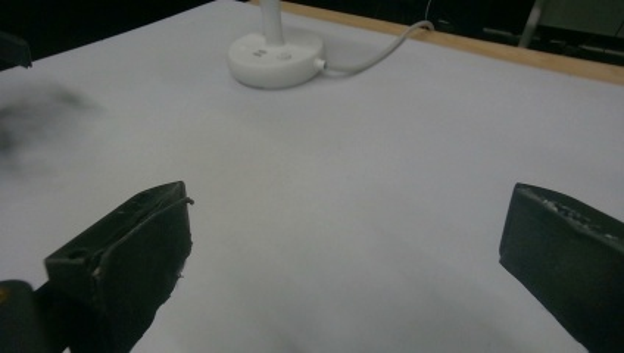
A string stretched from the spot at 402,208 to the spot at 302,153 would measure 0.097 meters.
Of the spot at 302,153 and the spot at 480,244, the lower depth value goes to the spot at 480,244.
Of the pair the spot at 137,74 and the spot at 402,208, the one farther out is the spot at 137,74.
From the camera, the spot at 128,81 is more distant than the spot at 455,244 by 0.193 meters.
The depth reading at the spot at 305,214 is 0.228 meters.
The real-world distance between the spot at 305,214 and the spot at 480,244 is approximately 0.116 meters.
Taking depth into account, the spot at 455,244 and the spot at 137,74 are 0.417 meters apart.
